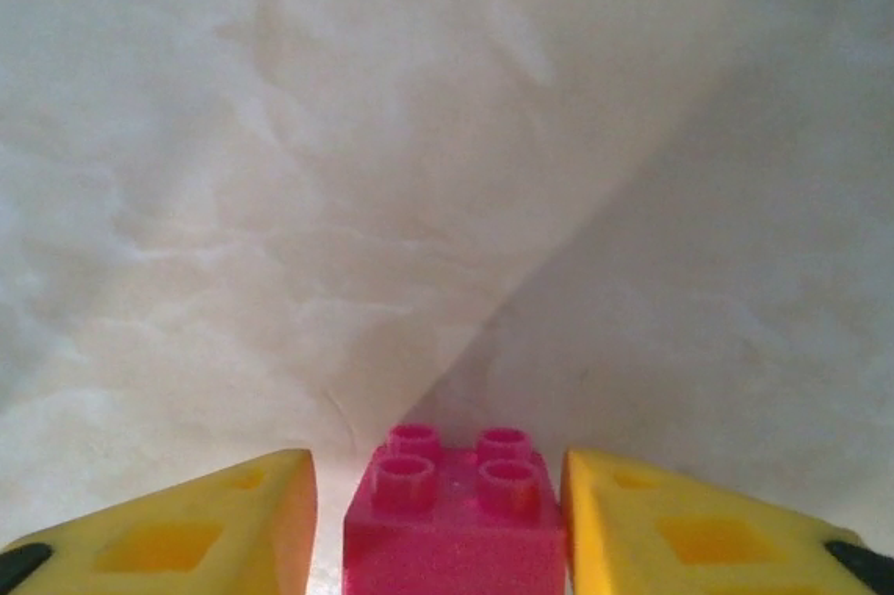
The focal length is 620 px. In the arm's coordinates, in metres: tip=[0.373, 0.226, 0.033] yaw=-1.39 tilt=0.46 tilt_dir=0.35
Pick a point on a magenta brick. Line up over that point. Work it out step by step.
Magenta brick: at (457, 530)
Where the gripper would land: (439, 480)
Offset right in the picture ≈ 0.003 m
Offset up in the picture ≈ -0.004 m
Picture right, in the arm's axes = (cos(yaw), sin(yaw)) = (cos(-1.39), sin(-1.39)) = (0.180, -0.984)
Picture up, in the arm's axes = (-sin(yaw), cos(yaw)) = (0.984, 0.180)
Move = offset right × picture right + offset up × picture up = 0.003 × (0.180, -0.984) + (-0.004) × (0.984, 0.180) = (-0.003, -0.004) m
Target = tip + move = (0.373, 0.226) + (-0.003, -0.004) = (0.370, 0.222) m
Distance to move = √((-0.003)² + (-0.004)²) = 0.005 m
Already lined up (within 0.02 m)? 0.005 < 0.02, so yes
